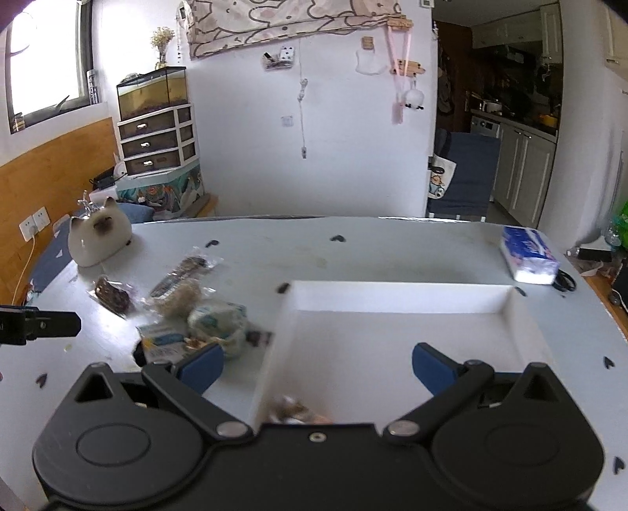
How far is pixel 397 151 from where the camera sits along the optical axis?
127.3 cm

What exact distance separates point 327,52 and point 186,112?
703 millimetres

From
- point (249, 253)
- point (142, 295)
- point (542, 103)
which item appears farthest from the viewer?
point (542, 103)

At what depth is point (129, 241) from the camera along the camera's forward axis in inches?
24.15

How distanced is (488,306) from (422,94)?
1.097m

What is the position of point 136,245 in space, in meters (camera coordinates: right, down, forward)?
(-0.440, -0.067, 0.595)

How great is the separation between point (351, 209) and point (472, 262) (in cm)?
103.7

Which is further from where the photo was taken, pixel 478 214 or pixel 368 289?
pixel 478 214

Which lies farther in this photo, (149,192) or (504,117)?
(504,117)

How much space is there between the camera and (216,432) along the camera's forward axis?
0.177 feet

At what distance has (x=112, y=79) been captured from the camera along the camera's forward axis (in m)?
1.032

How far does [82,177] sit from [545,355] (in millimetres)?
1770

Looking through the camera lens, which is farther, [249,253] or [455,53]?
[455,53]

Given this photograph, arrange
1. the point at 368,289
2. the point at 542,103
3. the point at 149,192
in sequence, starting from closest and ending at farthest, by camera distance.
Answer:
1. the point at 368,289
2. the point at 149,192
3. the point at 542,103

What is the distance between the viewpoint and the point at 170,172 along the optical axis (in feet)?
3.627

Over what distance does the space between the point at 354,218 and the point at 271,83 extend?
3.052 feet

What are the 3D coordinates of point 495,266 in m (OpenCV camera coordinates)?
(0.330, -0.014, 0.479)

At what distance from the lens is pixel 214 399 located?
11.65 inches

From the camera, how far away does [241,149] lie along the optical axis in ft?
4.331

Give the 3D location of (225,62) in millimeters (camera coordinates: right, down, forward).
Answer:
(-438, -976, 1044)

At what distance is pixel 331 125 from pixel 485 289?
1.130 metres

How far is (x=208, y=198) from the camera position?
142.1cm

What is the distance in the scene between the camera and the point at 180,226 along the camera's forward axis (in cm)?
65.6
